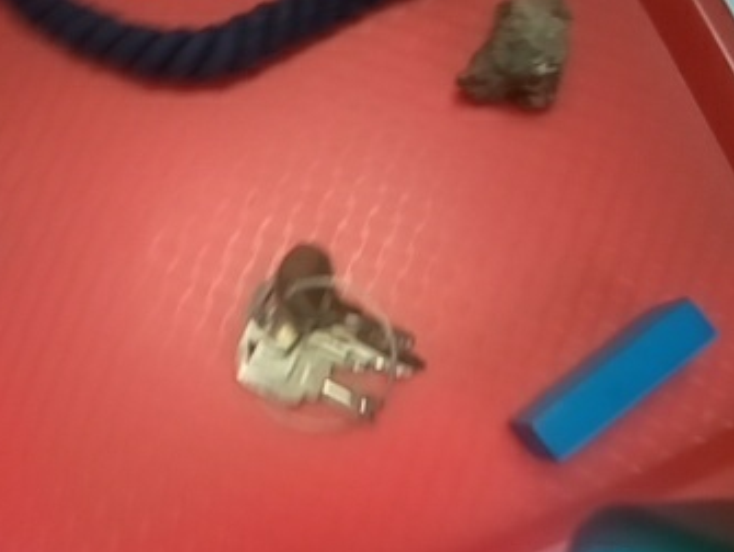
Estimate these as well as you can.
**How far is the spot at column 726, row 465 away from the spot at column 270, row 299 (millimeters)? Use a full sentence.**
The spot at column 726, row 465 and the spot at column 270, row 299 sit about 156 mm from each other.

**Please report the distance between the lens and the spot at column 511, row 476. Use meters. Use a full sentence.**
The depth of the spot at column 511, row 476 is 0.238 m.

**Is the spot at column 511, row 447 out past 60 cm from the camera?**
No

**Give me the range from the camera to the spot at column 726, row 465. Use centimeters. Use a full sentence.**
The estimated depth of the spot at column 726, row 465 from the camera is 23.1 cm.

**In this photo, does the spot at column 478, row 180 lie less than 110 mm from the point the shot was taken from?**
No

